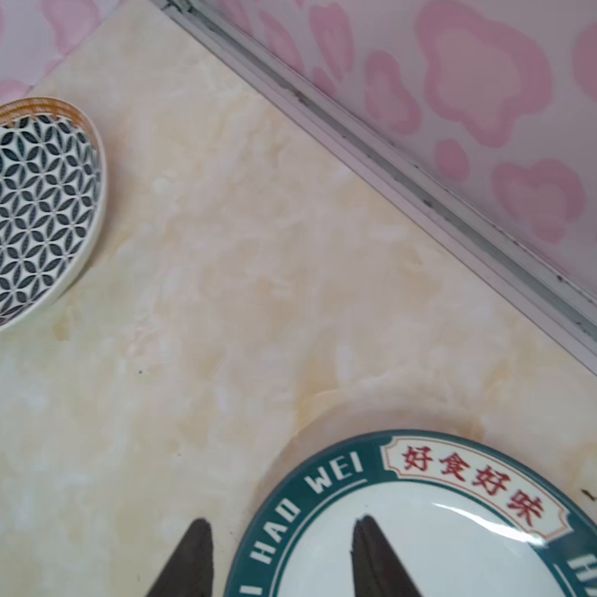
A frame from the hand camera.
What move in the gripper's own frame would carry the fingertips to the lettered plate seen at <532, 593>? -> 0.124 meters to the right, 0.107 meters down and 0.051 meters forward.
